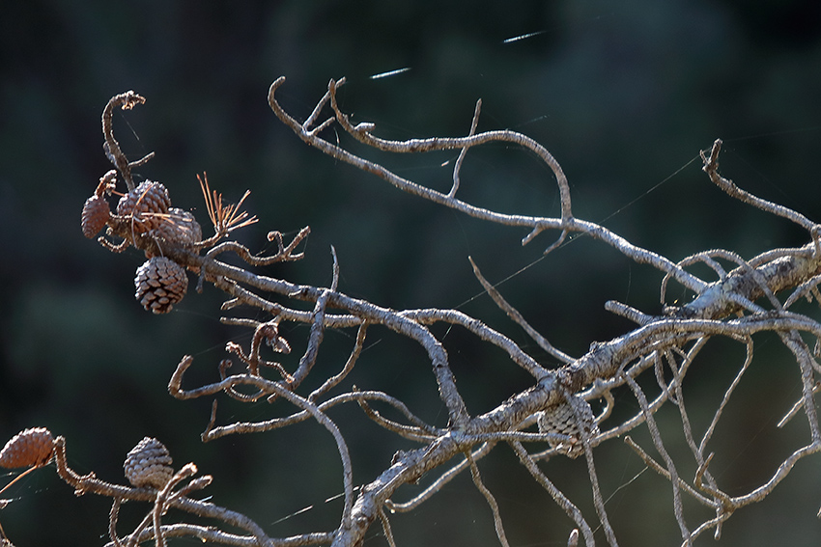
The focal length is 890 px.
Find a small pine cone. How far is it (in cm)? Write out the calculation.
Position in the image: (569, 424)
Endpoints: (568, 456), (571, 396)
Apparent size = sqrt((571 - 568)^2 + (456 - 396)^2) = 60 px
Real size: about 5.2 cm
Distance = focal length * real size / apparent size = 890 * 5.2 / 60 = 77.1 cm
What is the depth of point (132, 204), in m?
0.74
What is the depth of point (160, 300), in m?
0.72
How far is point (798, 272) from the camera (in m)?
0.87
